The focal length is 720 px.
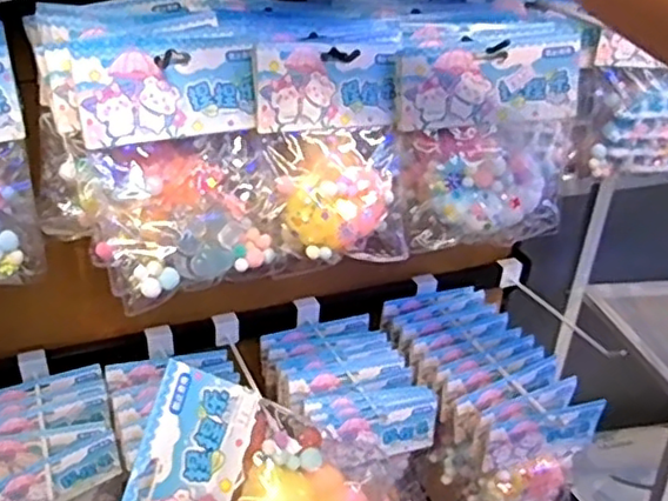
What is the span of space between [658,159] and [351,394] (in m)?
0.36

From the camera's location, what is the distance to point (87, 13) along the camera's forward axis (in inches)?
20.30

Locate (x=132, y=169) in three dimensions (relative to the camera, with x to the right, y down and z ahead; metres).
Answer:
(-0.132, -0.052, 0.461)

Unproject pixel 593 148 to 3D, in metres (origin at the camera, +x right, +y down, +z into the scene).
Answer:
(0.236, -0.092, 0.694)

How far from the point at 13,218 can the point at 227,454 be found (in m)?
0.24

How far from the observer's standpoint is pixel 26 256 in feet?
1.62

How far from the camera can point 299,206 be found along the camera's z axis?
1.640 ft

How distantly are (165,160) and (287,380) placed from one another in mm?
318

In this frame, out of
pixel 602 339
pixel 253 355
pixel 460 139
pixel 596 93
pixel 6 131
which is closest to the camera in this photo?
pixel 6 131

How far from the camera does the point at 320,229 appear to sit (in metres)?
0.51

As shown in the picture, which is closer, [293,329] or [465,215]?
[465,215]

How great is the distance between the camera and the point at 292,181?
1.651 ft

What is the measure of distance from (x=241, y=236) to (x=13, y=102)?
17.5 cm

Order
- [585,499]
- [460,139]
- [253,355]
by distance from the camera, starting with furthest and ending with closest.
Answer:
[585,499] → [253,355] → [460,139]

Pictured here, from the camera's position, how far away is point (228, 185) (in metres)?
0.50

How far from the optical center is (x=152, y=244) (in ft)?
1.51

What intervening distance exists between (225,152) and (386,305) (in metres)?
0.37

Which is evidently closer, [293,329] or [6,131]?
[6,131]

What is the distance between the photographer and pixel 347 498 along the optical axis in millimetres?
409

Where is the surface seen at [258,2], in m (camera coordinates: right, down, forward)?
(-0.062, -0.197, 0.585)

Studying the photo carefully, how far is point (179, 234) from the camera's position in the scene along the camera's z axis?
45.8 cm

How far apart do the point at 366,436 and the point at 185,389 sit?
335 mm

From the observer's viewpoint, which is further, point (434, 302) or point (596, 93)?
point (434, 302)
